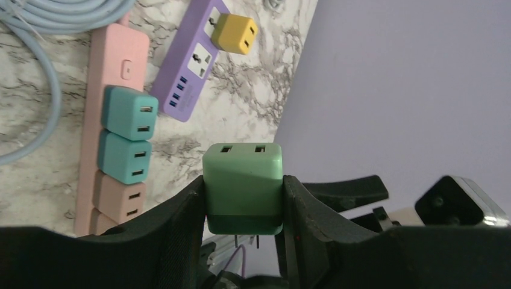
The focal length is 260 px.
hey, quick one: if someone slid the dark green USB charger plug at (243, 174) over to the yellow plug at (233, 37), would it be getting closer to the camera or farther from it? farther
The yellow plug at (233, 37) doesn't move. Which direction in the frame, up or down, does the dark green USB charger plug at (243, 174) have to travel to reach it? up
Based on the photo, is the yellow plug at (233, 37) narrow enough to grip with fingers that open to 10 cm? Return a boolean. true
